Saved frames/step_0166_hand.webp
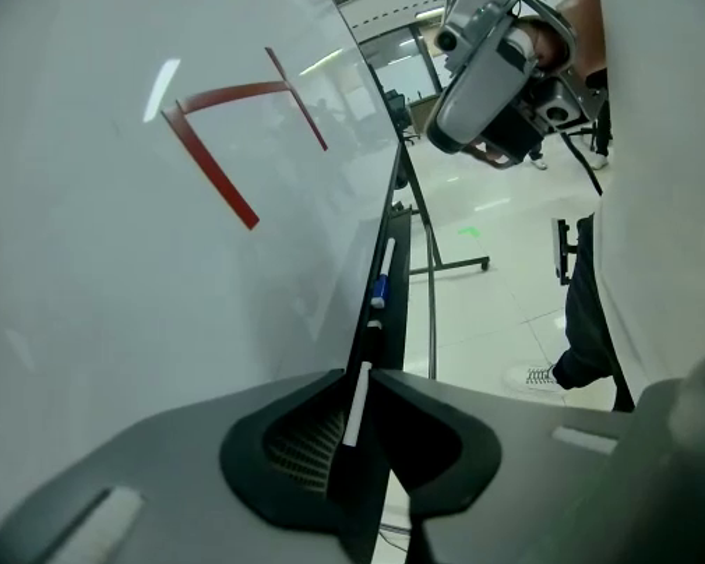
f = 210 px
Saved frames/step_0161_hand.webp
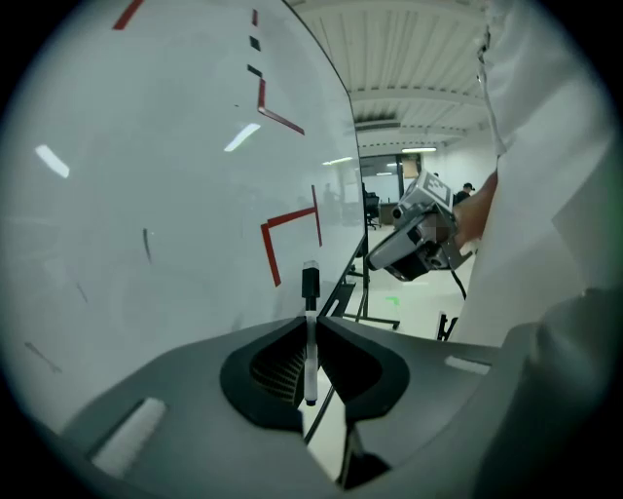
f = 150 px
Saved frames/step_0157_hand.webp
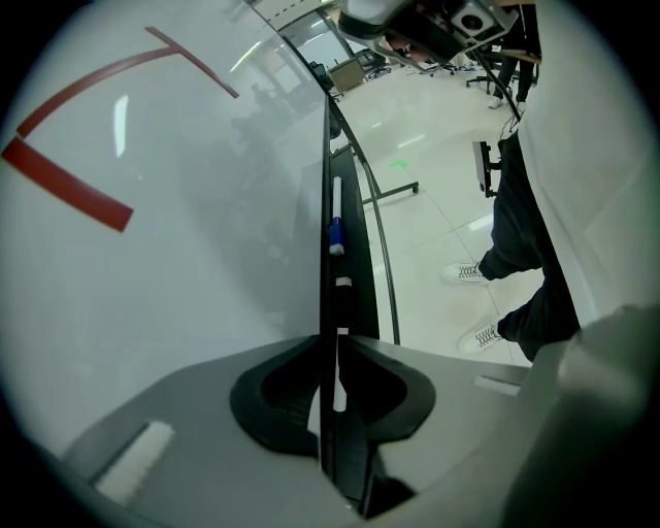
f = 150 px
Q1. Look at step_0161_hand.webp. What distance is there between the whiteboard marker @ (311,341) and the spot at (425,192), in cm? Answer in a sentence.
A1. My estimate is 23.7 centimeters.

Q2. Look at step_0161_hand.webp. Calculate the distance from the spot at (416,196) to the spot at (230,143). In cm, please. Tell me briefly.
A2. Approximately 25.4 centimeters.

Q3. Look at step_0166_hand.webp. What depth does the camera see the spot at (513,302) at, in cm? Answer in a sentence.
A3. The depth is 89.5 centimeters.

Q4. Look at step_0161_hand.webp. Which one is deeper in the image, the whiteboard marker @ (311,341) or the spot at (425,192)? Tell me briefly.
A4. Probably the spot at (425,192).

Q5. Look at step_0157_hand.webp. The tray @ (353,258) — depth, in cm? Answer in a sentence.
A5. I'd say 14.6 centimeters.

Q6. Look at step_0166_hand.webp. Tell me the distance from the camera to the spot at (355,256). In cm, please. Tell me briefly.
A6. Around 22.3 centimeters.

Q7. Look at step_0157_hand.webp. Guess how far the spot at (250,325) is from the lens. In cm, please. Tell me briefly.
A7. Estimated at 7.1 centimeters.

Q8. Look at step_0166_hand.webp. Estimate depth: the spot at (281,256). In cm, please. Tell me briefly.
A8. Close to 13.0 centimeters.

